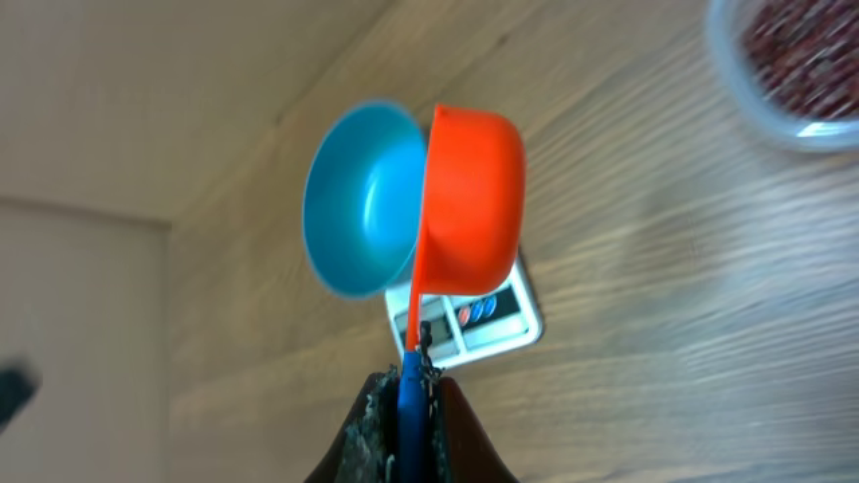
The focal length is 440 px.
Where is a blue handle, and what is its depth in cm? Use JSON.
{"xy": [412, 411], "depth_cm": 7.5}
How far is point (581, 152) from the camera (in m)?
0.349
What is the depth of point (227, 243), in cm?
77.3
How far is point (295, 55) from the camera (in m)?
0.589
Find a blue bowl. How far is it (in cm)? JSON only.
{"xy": [365, 179], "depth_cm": 44.4}
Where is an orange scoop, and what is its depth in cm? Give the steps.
Location: (475, 154)
Edge pixels: (421, 227), (517, 239)
Span in the image = sqrt((517 - 421)**2 + (239 - 227)**2) = 97 px
Actual span ~ 2.6 cm
Depth = focal length * actual span / span in the image = 440 * 2.6 / 97 = 11.8 cm
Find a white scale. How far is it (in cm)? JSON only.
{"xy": [487, 324], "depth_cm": 37.1}
